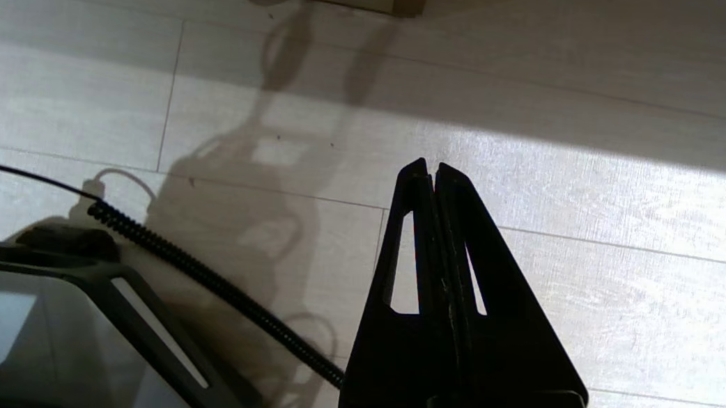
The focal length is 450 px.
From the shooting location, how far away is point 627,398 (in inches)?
23.07

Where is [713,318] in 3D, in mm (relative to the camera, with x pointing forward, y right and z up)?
(583, 478, -157)

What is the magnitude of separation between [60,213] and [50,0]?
0.866 feet

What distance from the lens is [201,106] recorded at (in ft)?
1.92

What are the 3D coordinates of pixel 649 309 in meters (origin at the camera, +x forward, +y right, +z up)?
(0.584, 0.386, -0.143)

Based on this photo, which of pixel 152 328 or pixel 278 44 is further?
pixel 278 44

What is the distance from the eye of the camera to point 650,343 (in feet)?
1.92

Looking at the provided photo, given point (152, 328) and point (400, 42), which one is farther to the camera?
point (400, 42)

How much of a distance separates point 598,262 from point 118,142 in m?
0.64

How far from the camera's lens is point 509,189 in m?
0.58

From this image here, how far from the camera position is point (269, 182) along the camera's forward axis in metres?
0.59

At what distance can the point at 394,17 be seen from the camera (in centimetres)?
58.2

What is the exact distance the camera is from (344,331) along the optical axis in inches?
23.32

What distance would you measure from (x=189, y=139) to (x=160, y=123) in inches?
1.59

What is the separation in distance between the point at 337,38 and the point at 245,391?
18.37 inches

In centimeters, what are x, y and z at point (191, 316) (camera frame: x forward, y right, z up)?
(59.4, -21.5, -14.2)

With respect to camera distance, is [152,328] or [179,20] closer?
[152,328]

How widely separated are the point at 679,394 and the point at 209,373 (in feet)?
1.96

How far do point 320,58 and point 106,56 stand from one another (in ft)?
0.87

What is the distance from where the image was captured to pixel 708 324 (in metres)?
0.58

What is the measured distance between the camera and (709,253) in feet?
1.91
